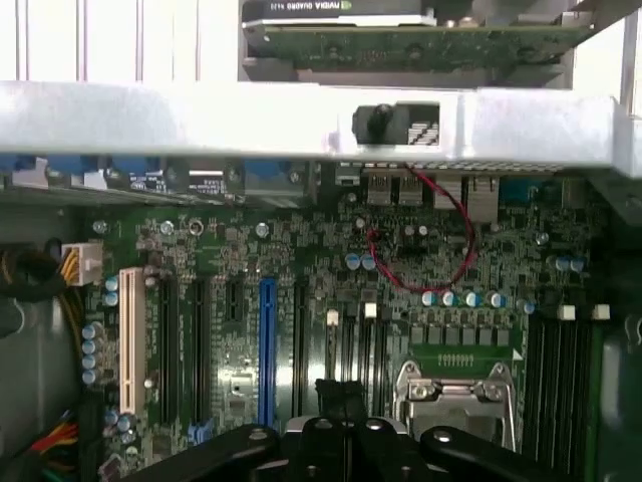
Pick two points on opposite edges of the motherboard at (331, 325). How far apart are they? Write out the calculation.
Actual size ≈ 30.7 cm
Edge pixels: (95, 326), (594, 325)
Apparent size = √((594 - 95)² + (326 - 325)²) = 499 px
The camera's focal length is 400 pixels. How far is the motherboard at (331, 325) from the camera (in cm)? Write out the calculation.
Depth = focal length · actual size / apparent size = 400 · 30.7 / 499 = 24.6 cm
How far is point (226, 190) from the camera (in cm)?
13.4
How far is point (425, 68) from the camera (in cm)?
21.1
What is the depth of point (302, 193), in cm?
13.3
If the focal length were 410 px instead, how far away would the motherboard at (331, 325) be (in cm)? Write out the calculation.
Depth = focal length · actual size / apparent size = 410 · 30.7 / 499 = 25.2 cm
